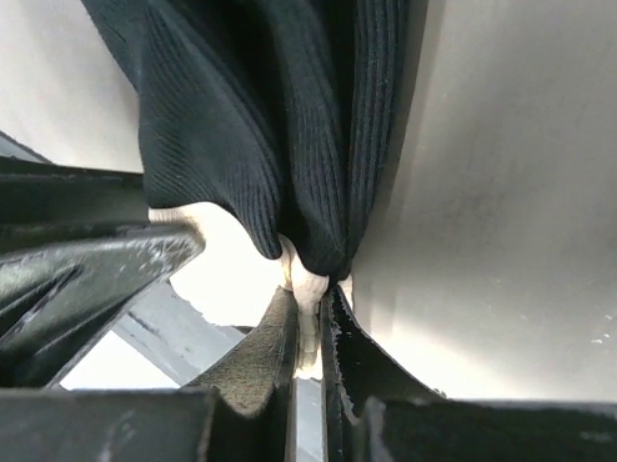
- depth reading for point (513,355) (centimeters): 12.5
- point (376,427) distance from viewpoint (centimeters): 3.2
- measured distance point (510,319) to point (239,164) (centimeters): 7.7
